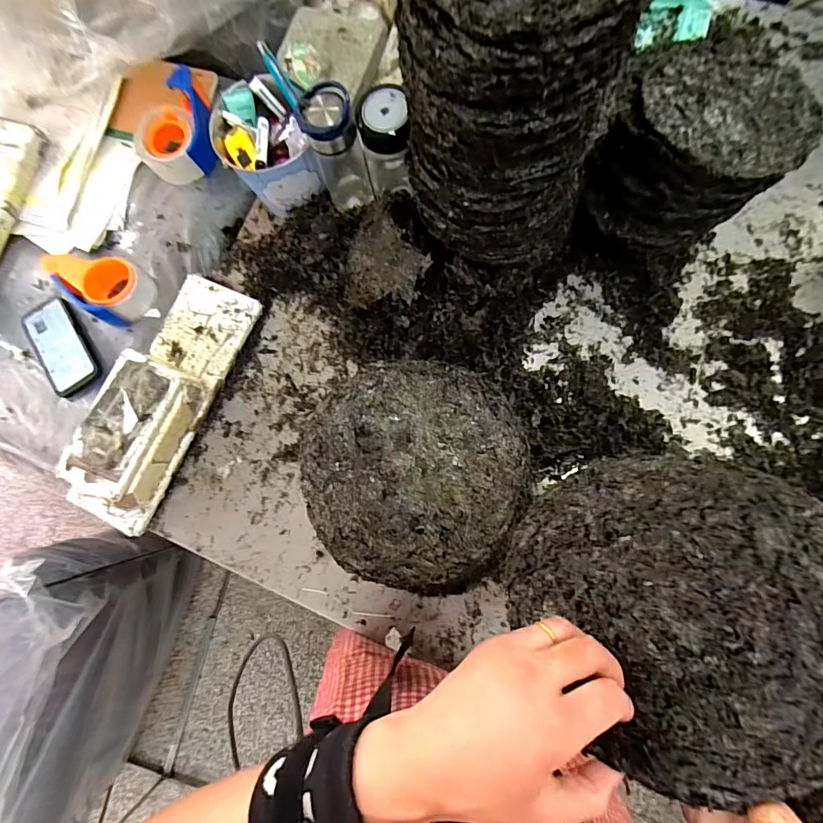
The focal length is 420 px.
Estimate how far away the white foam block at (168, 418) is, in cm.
61.7
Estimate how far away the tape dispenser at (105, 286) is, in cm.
67.2
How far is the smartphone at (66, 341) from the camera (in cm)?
68.9
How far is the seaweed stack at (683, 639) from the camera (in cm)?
27.4
